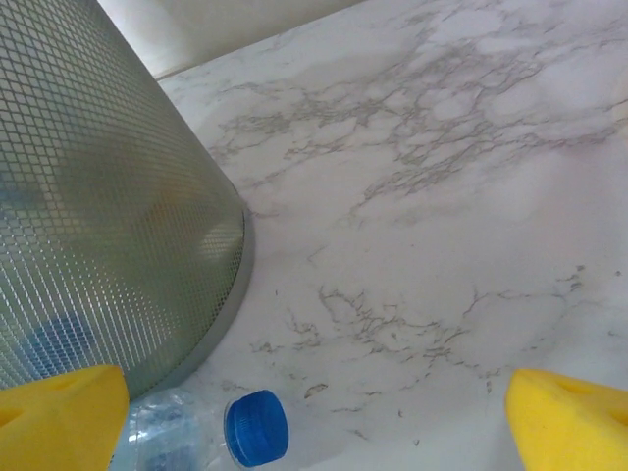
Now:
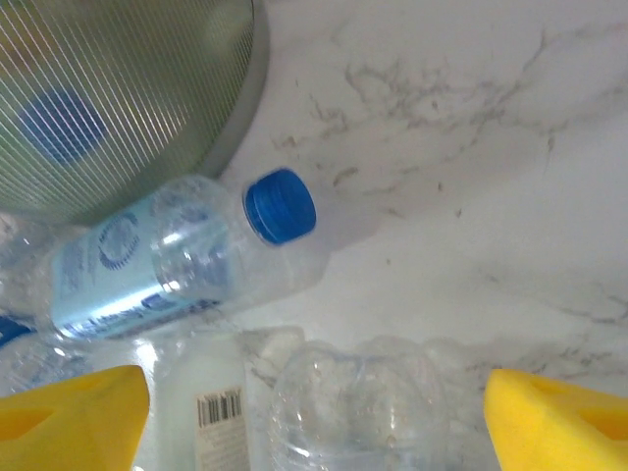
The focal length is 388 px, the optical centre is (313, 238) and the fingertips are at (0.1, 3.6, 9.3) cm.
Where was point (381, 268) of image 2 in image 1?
out of view
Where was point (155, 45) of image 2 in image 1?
[151, 268]
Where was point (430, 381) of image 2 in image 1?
out of view
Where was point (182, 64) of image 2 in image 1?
[175, 282]
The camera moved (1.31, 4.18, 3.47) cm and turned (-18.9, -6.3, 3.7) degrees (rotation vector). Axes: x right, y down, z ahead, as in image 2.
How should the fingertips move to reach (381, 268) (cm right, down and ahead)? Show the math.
Match in image 1: out of view, so can't triangulate
Depth by eye ≈ 17.9 cm
Right of the camera = (x - centre x) · depth / focal length = (381 - 313) · 17.9 / 388 = 3.1 cm
Down from the camera = (y - centre y) · depth / focal length = (268 - 238) · 17.9 / 388 = 1.4 cm
Offset = (right, down, depth) - fingertips = (3.1, 1.4, 17.9) - (0.1, 3.6, 9.3) = (3.0, -2.2, 8.6) cm
Between the fingers? no
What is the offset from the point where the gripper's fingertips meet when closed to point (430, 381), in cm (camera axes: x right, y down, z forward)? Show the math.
Match in image 1: out of view, so can't triangulate
Depth by eye ≈ 15.8 cm
Right of the camera = (x - centre x) · depth / focal length = (430 - 313) · 15.8 / 388 = 4.8 cm
Down from the camera = (y - centre y) · depth / focal length = (381 - 238) · 15.8 / 388 = 5.8 cm
Offset = (right, down, depth) - fingertips = (4.8, 5.8, 15.8) - (0.1, 3.6, 9.3) = (4.7, 2.2, 6.5) cm
Between the fingers? no
